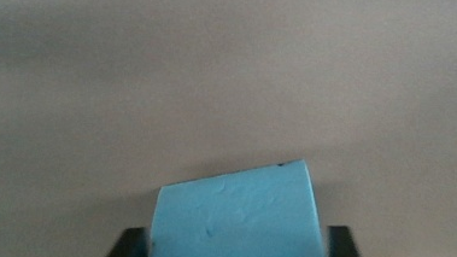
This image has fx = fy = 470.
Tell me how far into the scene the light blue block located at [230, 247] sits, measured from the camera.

0.146m.

